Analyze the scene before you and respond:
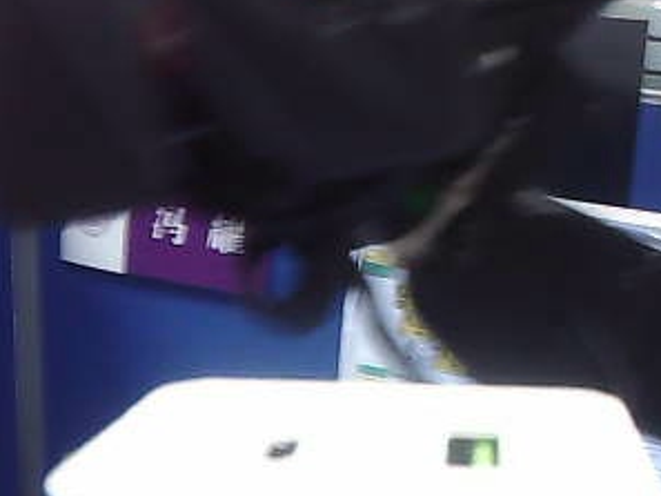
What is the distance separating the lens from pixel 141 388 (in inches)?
31.77

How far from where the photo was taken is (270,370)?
2.450 feet

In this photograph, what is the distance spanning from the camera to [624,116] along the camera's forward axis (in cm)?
152.4

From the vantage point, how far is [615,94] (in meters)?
1.503

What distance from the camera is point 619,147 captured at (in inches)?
60.24

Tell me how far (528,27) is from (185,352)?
2.079 feet

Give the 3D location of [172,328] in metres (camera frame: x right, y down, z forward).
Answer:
(-0.116, 0.060, 0.778)

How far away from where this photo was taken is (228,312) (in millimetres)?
753

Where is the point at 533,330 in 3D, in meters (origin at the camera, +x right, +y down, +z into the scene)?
(0.054, 0.022, 0.265)

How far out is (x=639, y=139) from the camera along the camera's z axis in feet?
5.340

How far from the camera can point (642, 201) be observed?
1645 mm

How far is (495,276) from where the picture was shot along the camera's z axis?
26.6 centimetres

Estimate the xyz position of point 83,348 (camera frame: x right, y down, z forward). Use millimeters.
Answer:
(-190, 79, 823)
